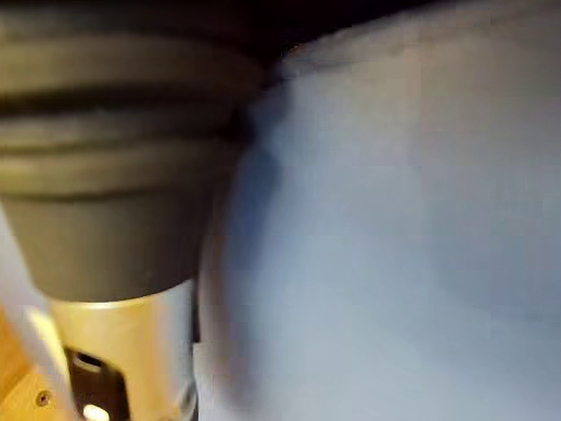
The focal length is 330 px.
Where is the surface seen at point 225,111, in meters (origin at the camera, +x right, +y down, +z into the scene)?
(-0.013, -0.022, 0.074)

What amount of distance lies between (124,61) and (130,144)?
15 millimetres

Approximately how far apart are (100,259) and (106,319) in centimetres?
2.0

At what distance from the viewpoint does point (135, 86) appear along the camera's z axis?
5.9 centimetres

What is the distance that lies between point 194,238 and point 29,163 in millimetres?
37

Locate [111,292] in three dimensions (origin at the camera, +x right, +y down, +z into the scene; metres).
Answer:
(-0.043, 0.021, 0.081)

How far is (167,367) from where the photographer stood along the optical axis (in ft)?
0.301

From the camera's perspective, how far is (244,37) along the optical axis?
7.0 cm

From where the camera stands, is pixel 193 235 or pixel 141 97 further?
pixel 193 235

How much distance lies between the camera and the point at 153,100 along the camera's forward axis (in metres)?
0.063

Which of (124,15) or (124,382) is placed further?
(124,382)

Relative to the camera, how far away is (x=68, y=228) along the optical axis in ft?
0.234

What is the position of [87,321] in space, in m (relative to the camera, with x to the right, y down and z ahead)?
(-0.052, 0.030, 0.084)

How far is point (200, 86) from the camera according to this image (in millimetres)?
66

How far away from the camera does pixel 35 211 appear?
0.226 ft

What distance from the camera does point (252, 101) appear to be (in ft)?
0.305

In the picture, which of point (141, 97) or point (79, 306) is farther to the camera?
point (79, 306)

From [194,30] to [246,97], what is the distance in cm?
2.2

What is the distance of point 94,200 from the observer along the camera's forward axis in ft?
0.223

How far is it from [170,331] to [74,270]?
0.029 metres
